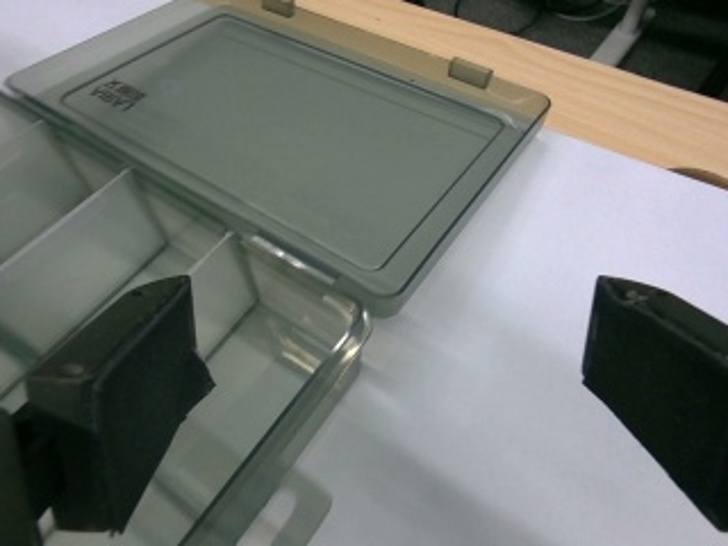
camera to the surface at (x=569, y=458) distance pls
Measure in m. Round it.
0.15
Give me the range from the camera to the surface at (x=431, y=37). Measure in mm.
314
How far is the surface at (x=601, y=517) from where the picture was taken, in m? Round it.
0.14
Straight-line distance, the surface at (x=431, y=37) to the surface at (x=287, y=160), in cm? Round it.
16
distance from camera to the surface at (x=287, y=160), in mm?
222
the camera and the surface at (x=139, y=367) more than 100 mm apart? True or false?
False.
